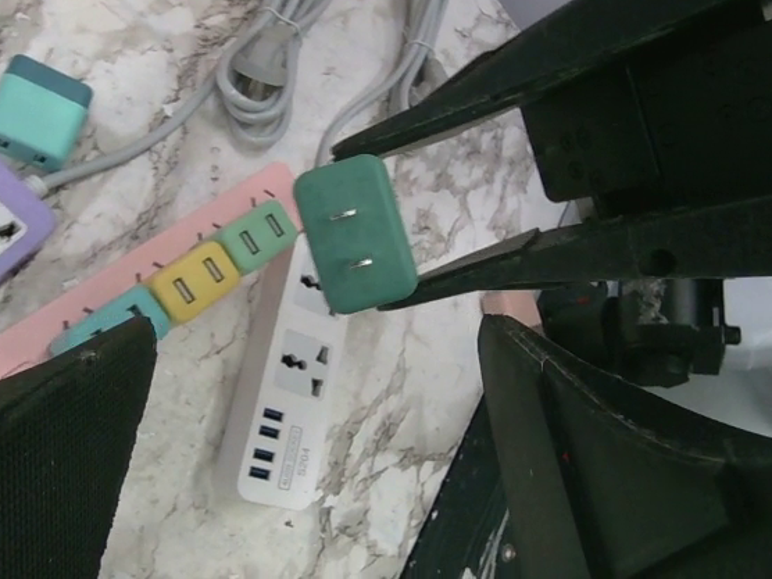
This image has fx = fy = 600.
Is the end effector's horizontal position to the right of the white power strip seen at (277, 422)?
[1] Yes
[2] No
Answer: [1]
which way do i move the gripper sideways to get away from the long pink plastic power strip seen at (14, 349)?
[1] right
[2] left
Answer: [1]
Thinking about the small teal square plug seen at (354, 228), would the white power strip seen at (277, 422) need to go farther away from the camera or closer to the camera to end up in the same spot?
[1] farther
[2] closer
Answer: [2]
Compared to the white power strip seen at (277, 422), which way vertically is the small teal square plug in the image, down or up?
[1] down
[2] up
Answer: [2]
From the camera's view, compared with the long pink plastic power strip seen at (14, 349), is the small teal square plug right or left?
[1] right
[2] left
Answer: [1]
